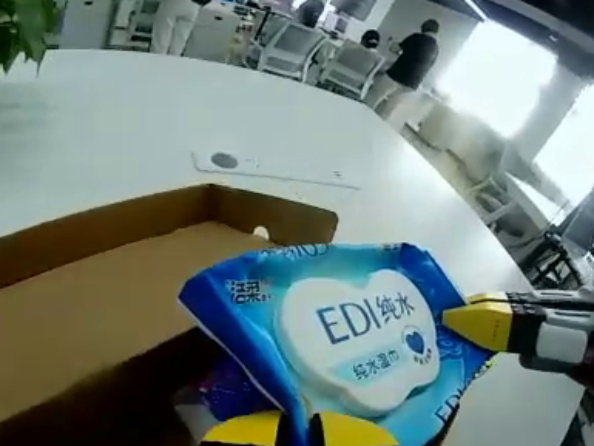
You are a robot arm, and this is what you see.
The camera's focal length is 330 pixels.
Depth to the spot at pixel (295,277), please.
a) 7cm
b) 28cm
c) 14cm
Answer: c) 14cm
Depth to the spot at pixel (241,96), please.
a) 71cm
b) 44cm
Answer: a) 71cm
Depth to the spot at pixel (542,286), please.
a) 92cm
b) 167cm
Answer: b) 167cm
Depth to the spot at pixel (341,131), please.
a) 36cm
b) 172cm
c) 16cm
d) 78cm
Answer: d) 78cm
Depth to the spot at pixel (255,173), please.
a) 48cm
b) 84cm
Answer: a) 48cm
